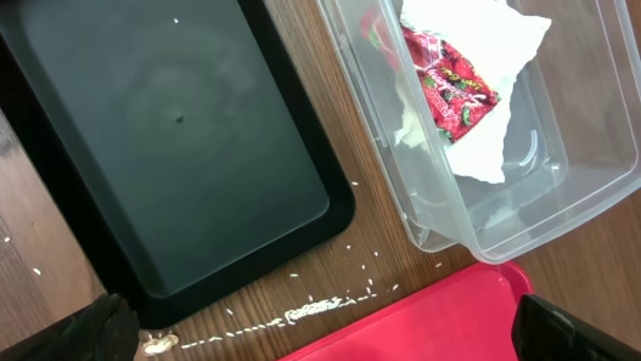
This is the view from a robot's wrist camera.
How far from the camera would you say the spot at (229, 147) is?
About 32.2 cm.
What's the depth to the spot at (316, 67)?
About 33.8 cm.
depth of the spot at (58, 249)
About 29.6 cm.
